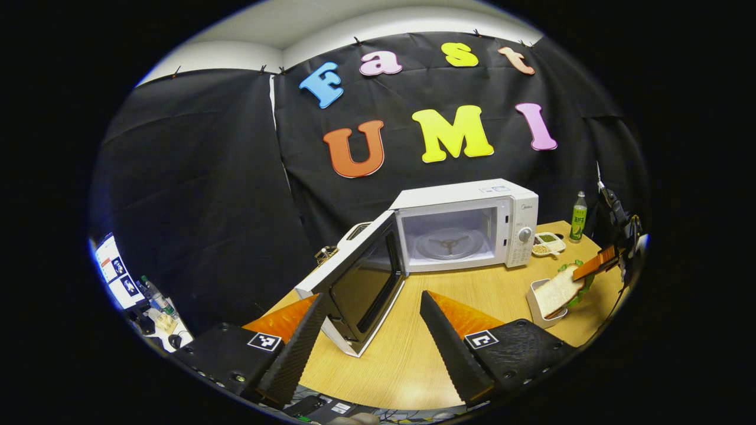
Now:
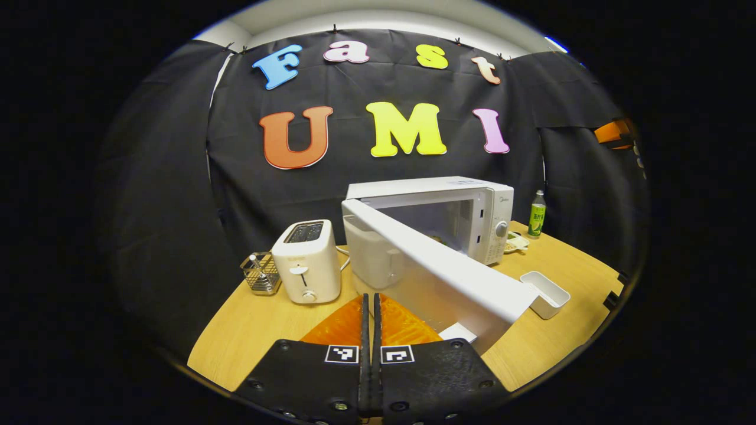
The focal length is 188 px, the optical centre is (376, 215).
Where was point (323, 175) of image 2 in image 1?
[384, 180]
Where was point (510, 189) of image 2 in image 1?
[534, 196]
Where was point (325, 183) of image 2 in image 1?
[387, 187]
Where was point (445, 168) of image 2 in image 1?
[492, 169]
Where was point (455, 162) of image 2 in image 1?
[502, 162]
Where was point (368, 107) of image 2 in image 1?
[414, 116]
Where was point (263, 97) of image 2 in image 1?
[320, 116]
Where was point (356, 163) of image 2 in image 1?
[411, 168]
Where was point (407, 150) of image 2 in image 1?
[456, 154]
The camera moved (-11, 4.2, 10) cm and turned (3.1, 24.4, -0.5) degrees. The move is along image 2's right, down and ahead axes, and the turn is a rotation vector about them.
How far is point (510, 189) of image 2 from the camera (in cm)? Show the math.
Same point in image 1: (534, 196)
Lens distortion: too large to triangulate
Estimated depth ~ 35.3 cm
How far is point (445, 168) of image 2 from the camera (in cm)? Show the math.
Same point in image 1: (492, 169)
Lens distortion: too large to triangulate
Estimated depth ~ 75.2 cm
